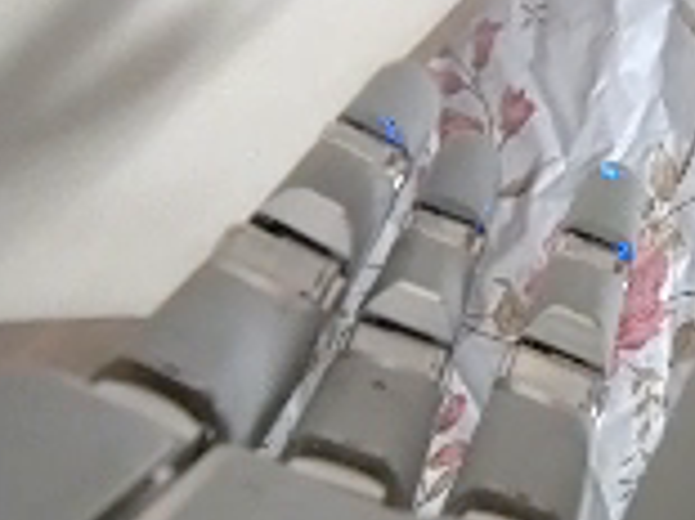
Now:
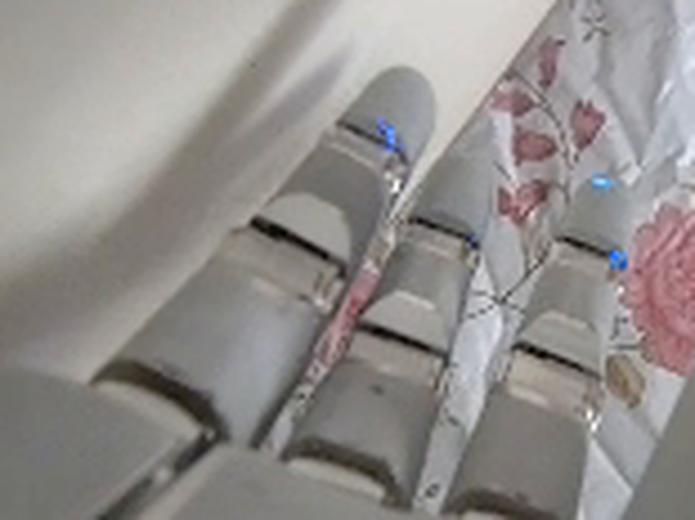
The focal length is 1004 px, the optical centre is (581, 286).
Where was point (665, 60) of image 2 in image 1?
[602, 58]
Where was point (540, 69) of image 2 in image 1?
[474, 50]
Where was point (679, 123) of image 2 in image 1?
[609, 122]
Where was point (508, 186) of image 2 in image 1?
hidden
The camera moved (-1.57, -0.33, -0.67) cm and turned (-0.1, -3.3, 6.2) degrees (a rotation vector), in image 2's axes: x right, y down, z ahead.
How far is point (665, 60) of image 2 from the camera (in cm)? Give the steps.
Match in image 1: (602, 58)
Lens distortion: small, but non-square pixels can throw off triangulation
Depth ≈ 54.0 cm
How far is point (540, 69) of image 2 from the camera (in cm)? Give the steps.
Match in image 1: (474, 50)
Lens distortion: small, but non-square pixels can throw off triangulation
Depth ≈ 53.7 cm
